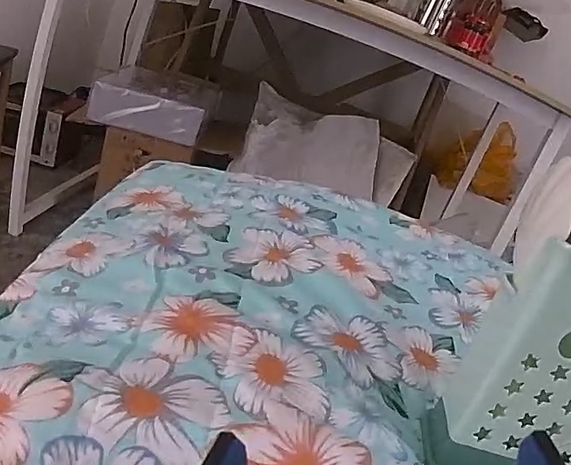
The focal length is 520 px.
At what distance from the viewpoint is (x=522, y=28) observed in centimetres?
176.1

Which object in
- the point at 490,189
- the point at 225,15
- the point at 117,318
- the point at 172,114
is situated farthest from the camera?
the point at 225,15

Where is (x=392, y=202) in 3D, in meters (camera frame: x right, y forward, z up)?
(0.324, 1.568, 0.095)

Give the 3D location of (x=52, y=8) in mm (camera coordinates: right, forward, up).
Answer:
(-520, 984, 497)

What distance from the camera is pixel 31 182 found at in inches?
57.33

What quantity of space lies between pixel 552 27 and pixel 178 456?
2.23 m

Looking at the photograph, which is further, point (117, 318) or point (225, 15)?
point (225, 15)

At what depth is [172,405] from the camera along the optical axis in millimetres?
209

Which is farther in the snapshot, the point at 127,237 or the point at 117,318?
the point at 127,237

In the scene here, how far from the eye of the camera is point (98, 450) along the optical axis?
18.5cm

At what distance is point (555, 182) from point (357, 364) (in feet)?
0.49

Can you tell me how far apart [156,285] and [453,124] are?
190.9 cm

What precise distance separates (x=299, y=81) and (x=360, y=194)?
2.377ft

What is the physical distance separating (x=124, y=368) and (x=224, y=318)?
0.238 feet

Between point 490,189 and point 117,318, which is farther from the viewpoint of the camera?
point 490,189

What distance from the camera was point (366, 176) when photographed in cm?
150.8

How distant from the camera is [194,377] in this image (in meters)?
0.23

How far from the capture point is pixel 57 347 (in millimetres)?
233

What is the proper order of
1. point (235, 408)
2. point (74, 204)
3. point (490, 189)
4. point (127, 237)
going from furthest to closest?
point (490, 189) → point (74, 204) → point (127, 237) → point (235, 408)

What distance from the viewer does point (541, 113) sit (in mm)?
894

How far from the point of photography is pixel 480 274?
457 mm

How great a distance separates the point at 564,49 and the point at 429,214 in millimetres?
1004

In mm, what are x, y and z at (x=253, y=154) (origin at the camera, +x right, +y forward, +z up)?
(-83, 1317, 197)
